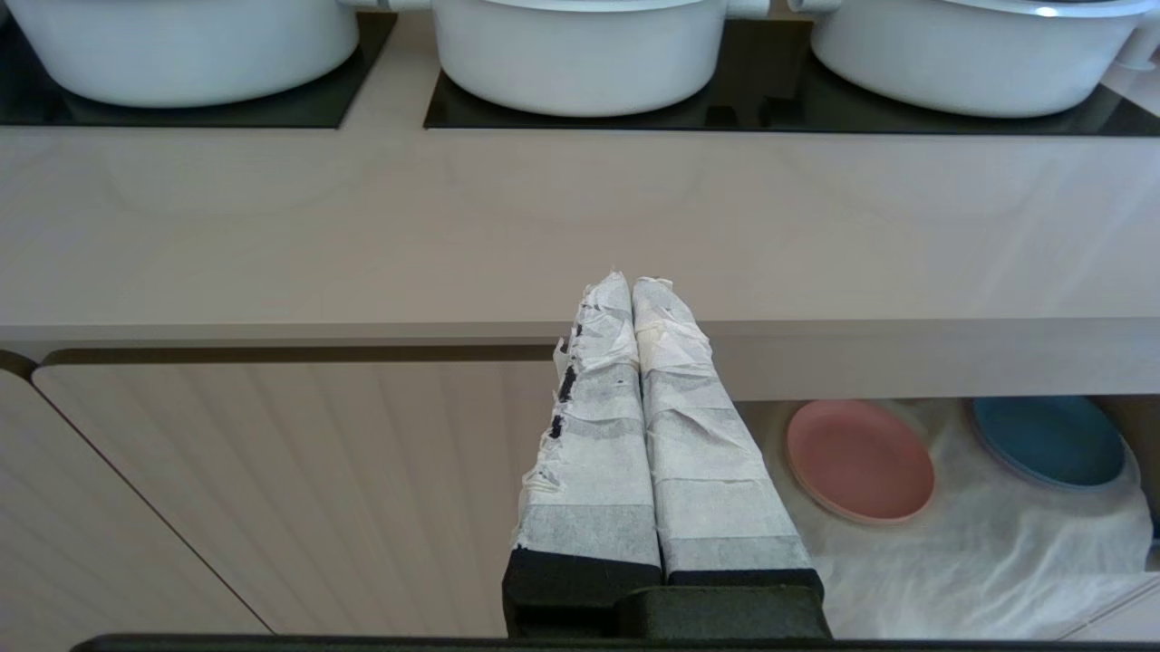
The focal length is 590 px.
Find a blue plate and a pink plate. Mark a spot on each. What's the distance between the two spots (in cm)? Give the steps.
Blue plate: pixel (1048, 433), depth ≈ 83.3 cm
Pink plate: pixel (859, 458), depth ≈ 81.4 cm
Difference in the image plane ≈ 28.3 cm
Depth difference = 83.3 − 81.4 = 1.9 cm
Distance = √(difference in the image plane² + depth difference²) = √(28.3² + 1.9²) = 28.4 cm
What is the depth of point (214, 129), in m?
0.570
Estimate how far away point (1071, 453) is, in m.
0.809
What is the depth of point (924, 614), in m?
0.811
